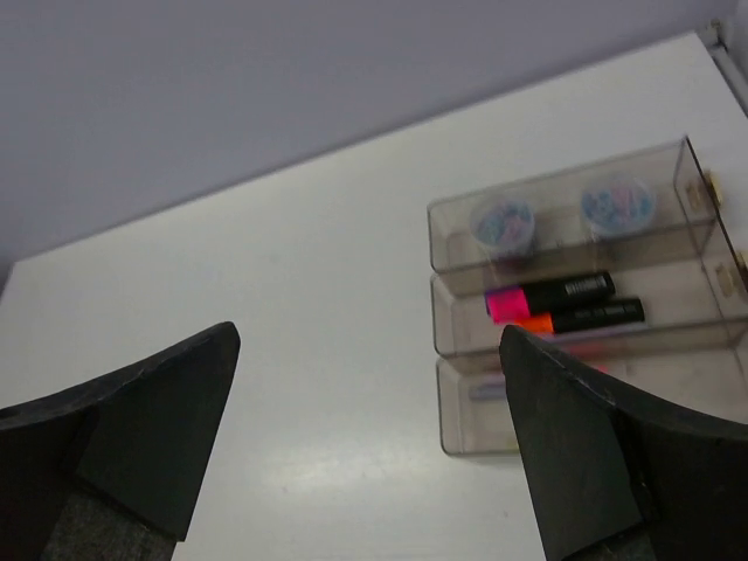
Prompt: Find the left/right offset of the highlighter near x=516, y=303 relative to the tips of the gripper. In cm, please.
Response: 12.0 centimeters right

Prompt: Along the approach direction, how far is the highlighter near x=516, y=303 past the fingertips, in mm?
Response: about 161 millimeters

